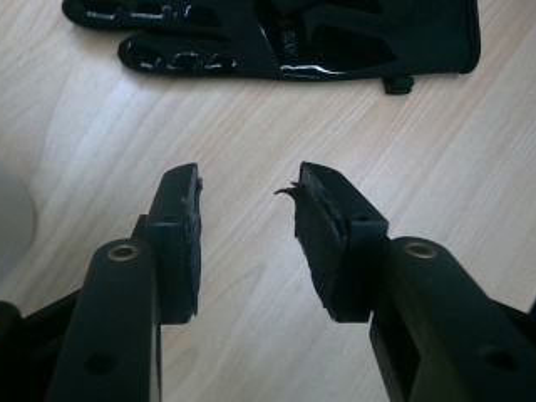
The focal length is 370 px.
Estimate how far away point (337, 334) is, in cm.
17.4
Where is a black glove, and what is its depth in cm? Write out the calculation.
Pixel: (277, 39)
Endpoints: (119, 46), (479, 46)
Apparent size = 479 - 119 = 360 px
True size ≈ 19.1 cm
Depth = focal length × true size / apparent size = 370 × 19.1 / 360 = 19.6 cm
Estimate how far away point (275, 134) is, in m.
0.189
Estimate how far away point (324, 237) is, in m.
0.090
